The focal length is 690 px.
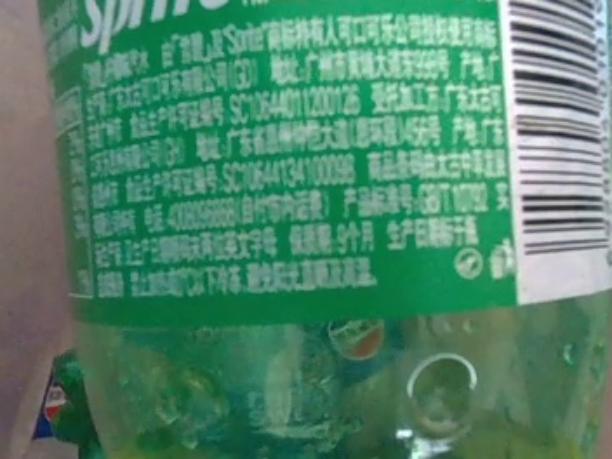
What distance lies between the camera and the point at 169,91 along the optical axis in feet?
0.20

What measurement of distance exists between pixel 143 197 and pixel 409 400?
30mm

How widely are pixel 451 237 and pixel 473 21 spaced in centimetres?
1.9

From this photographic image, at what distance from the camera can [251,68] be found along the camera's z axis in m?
0.06

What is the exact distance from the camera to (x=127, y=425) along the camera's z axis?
6.7 centimetres

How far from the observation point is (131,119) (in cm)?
6.3

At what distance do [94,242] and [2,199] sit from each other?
205 mm

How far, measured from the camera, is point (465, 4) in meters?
0.06

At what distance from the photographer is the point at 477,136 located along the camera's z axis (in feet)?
0.20

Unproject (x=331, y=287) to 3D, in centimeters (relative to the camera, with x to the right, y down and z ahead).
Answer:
(0.2, 0.5, 5.8)

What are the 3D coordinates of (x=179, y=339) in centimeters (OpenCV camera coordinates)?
(-1.1, 1.0, 6.2)

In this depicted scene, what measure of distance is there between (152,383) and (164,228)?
1.5 cm

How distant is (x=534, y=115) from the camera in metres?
0.06

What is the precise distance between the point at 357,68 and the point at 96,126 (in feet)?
0.08

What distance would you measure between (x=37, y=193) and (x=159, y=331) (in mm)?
219

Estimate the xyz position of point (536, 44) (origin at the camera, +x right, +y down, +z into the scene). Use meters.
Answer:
(0.021, -0.017, 0.062)

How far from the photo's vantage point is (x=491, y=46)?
0.06m

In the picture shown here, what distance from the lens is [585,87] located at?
0.214 feet
